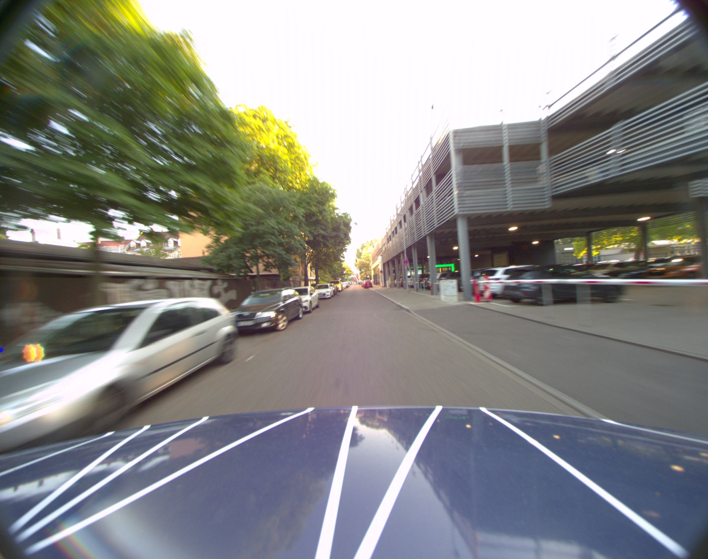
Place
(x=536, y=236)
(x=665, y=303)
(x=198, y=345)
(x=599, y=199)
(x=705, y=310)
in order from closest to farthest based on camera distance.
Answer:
1. (x=198, y=345)
2. (x=705, y=310)
3. (x=665, y=303)
4. (x=599, y=199)
5. (x=536, y=236)

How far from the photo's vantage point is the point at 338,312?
43.4ft

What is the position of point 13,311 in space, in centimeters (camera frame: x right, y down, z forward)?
(-692, 59, 503)

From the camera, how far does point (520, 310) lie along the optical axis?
9355mm

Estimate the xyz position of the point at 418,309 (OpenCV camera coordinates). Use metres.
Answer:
(2.98, 1.31, 11.72)

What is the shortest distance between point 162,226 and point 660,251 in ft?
270

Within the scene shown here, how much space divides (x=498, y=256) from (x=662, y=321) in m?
33.0

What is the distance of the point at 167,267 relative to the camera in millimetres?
11703

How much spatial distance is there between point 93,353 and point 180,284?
791 centimetres

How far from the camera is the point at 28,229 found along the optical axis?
4043 millimetres

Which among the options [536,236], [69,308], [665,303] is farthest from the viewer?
[536,236]

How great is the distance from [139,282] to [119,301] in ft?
4.28

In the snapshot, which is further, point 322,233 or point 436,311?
point 322,233

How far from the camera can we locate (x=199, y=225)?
293 inches

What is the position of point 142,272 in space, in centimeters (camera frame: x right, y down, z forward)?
(-807, -36, 945)

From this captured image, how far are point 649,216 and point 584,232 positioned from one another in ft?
22.8

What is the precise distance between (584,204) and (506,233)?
695 cm

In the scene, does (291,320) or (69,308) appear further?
(291,320)

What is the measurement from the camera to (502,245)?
32.8 m

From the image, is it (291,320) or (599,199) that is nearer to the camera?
(291,320)

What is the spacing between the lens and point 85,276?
21.5ft

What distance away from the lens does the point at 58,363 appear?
9.44ft

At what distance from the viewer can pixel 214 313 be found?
514 centimetres
